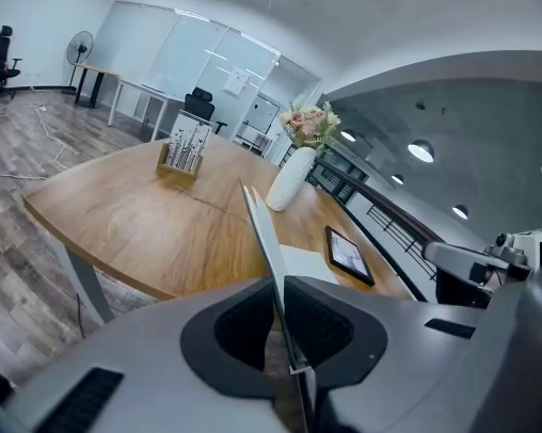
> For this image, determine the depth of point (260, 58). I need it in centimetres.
approximately 222.3cm
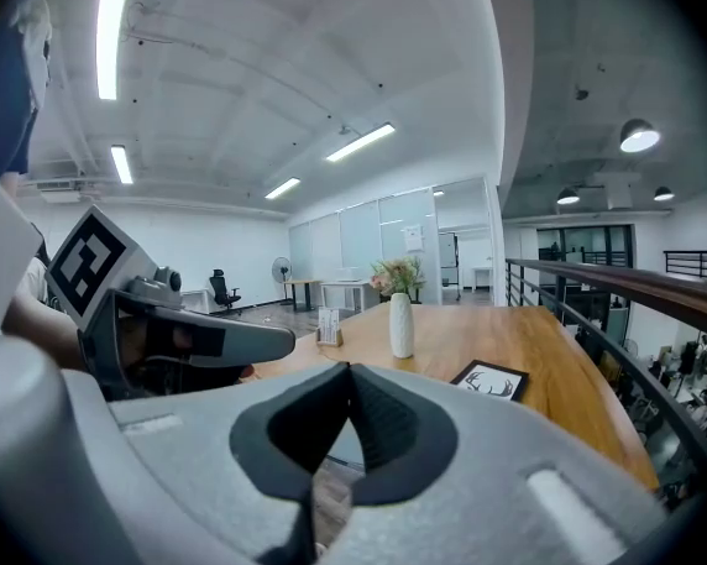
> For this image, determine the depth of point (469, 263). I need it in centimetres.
approximately 389.8cm
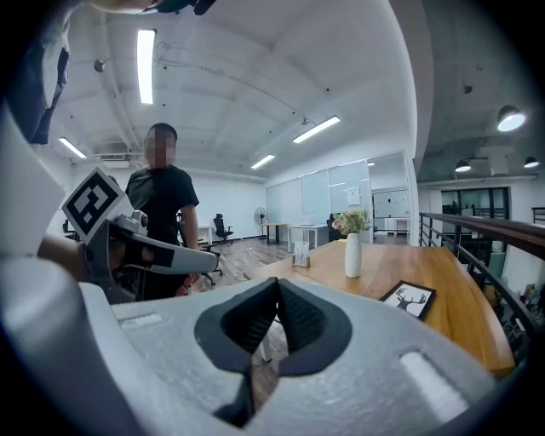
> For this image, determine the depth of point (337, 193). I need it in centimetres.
approximately 347.9cm
